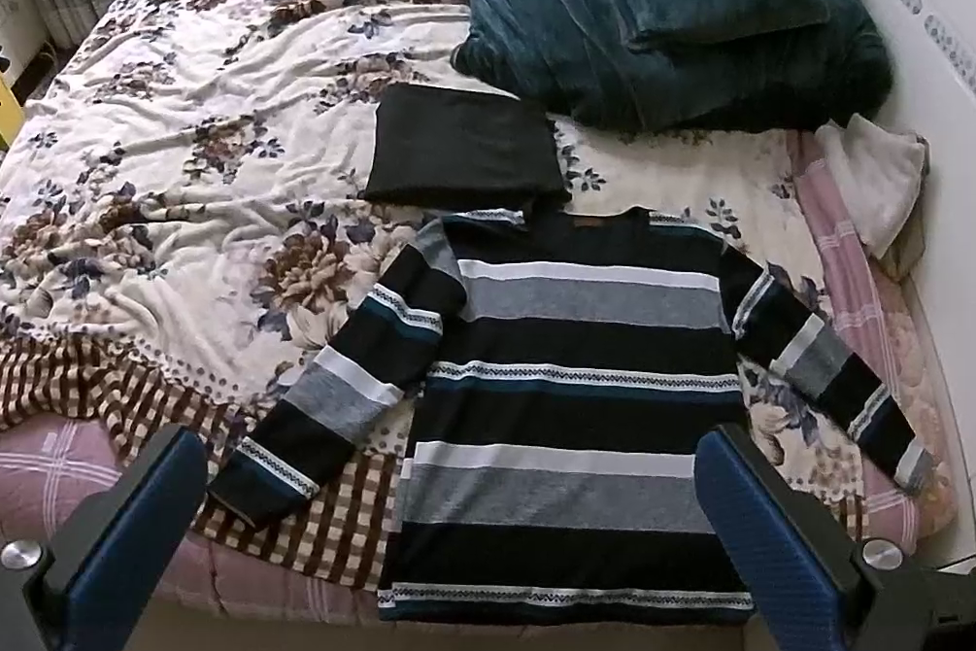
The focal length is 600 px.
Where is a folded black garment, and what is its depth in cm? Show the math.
Location: (463, 157)
Opposite edges: (376, 141), (559, 159)
Apparent size = √((559 - 376)² + (159 - 141)²) = 184 px
True size ≈ 31.1 cm
Depth = focal length × true size / apparent size = 600 × 31.1 / 184 = 101.4 cm
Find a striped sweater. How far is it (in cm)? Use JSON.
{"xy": [570, 400], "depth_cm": 74.3}
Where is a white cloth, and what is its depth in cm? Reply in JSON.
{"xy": [876, 177], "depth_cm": 85.8}
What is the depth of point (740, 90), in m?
0.993
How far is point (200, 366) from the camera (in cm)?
77.9
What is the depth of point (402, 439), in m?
0.727
